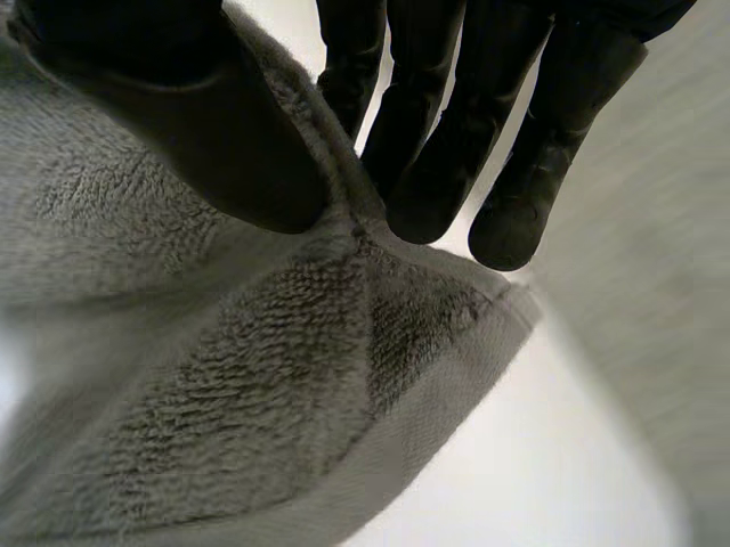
the point at (668, 441) depth from viewpoint: 56.3 cm
camera-to-point at (609, 293) distance: 57.3 cm
the point at (611, 161) camera depth: 54.5 cm
the point at (686, 367) depth from viewpoint: 53.8 cm
the point at (582, 361) range from camera: 60.7 cm
depth of the point at (594, 298): 58.5 cm
